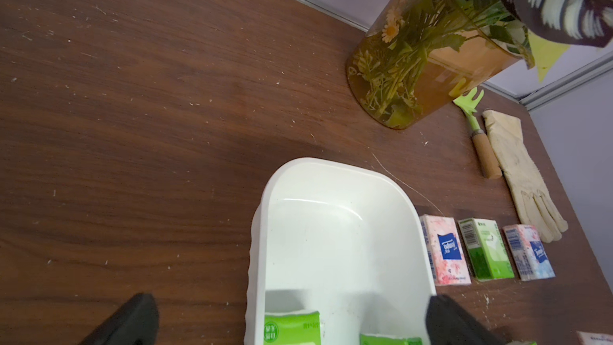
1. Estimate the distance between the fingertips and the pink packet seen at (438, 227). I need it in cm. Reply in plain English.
The gap is 29.5 centimeters.
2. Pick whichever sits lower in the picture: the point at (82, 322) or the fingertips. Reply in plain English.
In the picture, the point at (82, 322) appears lower than the fingertips.
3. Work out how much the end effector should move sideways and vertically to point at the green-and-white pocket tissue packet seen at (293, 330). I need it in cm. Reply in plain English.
Move the gripper 0.4 centimeters left and 12.1 centimeters down.
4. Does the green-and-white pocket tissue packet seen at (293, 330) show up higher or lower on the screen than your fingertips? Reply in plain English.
The green-and-white pocket tissue packet seen at (293, 330) is lower in the photo.
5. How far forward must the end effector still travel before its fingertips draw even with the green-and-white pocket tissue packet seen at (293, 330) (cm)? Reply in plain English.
It's 6.2 centimeters.
